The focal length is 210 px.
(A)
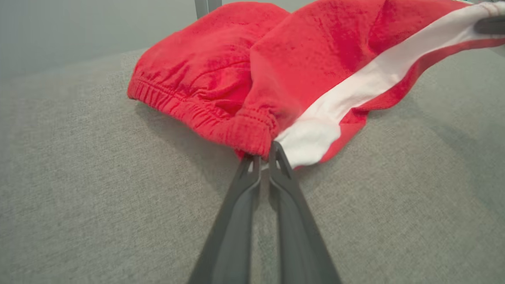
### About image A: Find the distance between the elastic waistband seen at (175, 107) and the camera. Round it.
Somewhere near 6 in.

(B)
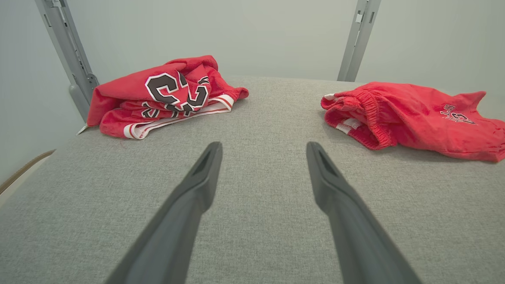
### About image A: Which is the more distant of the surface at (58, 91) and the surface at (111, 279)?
That's the surface at (58, 91).

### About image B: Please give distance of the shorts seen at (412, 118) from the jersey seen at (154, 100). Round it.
About 13 in, straight-line.

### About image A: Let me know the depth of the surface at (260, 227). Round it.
Around 6 in.

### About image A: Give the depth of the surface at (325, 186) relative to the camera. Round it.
The camera is 7 in from the surface at (325, 186).

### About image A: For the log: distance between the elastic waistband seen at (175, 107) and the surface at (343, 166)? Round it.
They're about 6 in apart.

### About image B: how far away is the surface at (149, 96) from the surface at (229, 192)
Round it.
Straight line: 7 in.

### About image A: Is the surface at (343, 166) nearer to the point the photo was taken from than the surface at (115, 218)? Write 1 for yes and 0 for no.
0

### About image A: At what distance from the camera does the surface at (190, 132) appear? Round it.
Maybe 8 in.

